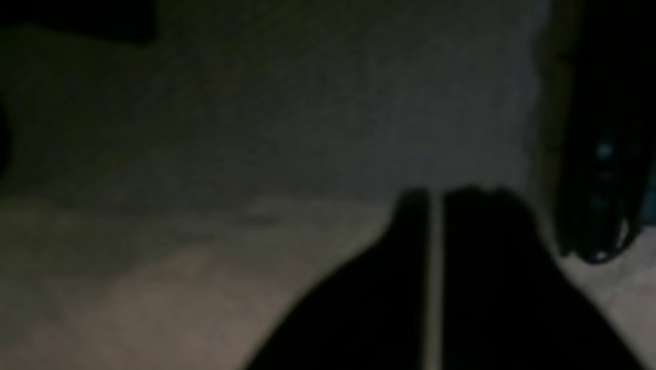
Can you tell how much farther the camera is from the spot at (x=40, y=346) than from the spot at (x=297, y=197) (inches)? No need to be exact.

About 6 in.

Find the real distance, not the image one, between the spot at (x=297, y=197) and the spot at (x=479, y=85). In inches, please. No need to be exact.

It's about 8 in.

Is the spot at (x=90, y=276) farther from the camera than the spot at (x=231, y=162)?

Yes

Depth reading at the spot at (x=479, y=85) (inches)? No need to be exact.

Somewhere near 21 in.

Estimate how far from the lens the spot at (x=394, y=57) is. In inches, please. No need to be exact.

21 in or so.

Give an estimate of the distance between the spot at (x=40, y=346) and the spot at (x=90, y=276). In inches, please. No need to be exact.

roughly 5 in

